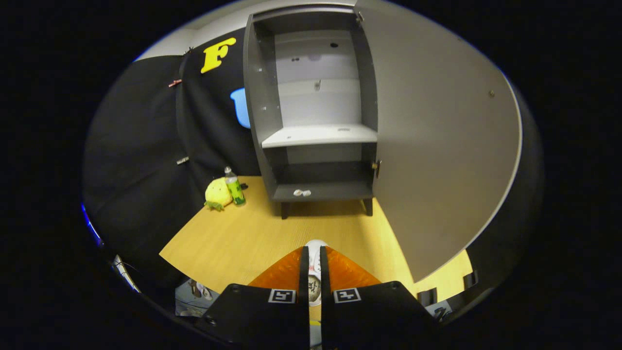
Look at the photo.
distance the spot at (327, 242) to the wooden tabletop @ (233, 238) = 33 cm
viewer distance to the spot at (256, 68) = 32 cm
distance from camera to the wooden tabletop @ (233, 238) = 49 cm
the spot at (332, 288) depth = 7 cm
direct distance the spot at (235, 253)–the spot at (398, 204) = 51 cm
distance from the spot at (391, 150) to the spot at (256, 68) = 45 cm
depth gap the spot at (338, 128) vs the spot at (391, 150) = 22 cm
